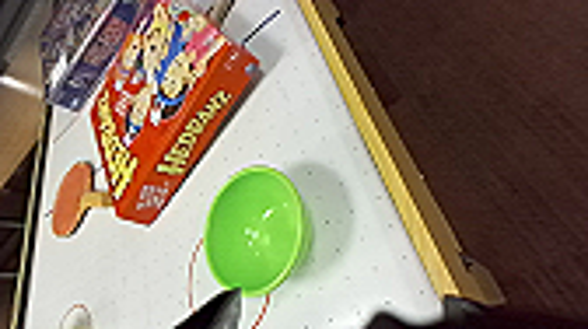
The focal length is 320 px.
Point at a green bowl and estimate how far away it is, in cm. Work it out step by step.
Pixel: (257, 236)
Edge pixels: (211, 209), (298, 253)
Size in pixels = sqrt((298 - 211)^2 + (253 - 209)^2) = 97 px
True size: about 9.5 cm
Distance = focal length * true size / size in pixels = 320 * 9.5 / 97 = 31.3 cm
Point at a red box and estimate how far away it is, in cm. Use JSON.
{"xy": [183, 71], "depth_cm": 38.2}
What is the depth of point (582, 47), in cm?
87.3
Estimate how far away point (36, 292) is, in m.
0.620
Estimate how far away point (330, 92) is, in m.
0.327
